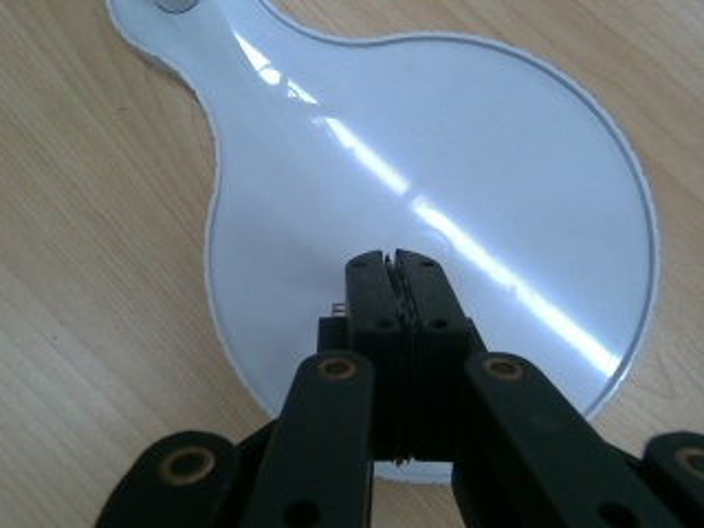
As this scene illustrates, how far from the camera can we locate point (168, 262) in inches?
7.78

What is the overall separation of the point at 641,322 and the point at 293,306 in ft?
0.421

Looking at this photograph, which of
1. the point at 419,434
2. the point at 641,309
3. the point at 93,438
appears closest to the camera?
the point at 419,434

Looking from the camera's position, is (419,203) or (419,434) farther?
(419,203)

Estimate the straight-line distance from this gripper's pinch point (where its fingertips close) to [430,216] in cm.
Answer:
7.9

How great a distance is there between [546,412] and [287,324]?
0.424 ft

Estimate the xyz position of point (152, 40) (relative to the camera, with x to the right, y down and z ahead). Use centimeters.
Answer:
(-7.9, -8.9, 18.8)

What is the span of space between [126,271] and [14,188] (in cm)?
6.2

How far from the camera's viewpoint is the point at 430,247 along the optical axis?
184 mm

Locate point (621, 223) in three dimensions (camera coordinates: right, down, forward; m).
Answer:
(0.100, -0.015, 0.177)

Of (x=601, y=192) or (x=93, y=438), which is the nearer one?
(x=601, y=192)

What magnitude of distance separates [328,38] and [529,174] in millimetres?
93

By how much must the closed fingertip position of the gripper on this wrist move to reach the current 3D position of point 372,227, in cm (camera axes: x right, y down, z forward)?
(0.0, -2.3, 7.3)

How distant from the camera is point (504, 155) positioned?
0.182m

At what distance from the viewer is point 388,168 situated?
0.185 m

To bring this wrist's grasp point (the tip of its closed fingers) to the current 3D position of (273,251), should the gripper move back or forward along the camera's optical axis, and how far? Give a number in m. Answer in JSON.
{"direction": "forward", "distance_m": 0.071}

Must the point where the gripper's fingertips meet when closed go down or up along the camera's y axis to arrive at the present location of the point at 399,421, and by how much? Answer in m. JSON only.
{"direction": "down", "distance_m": 0.019}

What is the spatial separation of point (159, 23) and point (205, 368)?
14.0cm

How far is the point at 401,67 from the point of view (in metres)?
0.184

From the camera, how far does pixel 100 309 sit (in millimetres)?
199

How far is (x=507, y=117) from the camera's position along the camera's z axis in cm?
18.1

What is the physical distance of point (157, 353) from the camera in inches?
7.76

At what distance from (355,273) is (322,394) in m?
0.042

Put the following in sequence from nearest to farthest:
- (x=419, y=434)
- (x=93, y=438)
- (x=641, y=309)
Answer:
(x=419, y=434)
(x=641, y=309)
(x=93, y=438)

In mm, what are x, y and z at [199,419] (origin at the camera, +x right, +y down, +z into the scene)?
(-63, 64, 195)

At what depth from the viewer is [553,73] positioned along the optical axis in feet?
0.582
